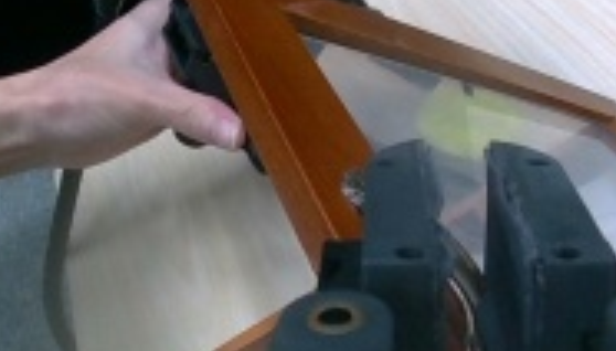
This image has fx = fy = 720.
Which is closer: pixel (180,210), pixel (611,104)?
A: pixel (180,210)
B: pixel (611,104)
B
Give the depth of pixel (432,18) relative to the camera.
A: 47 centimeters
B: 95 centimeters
A
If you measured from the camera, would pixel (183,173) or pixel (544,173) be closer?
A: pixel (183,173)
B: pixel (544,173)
B
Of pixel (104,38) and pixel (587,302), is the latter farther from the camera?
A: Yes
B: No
B
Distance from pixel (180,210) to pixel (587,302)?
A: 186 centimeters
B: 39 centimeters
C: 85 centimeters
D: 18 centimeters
B
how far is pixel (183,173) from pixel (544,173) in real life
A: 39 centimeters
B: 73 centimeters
A
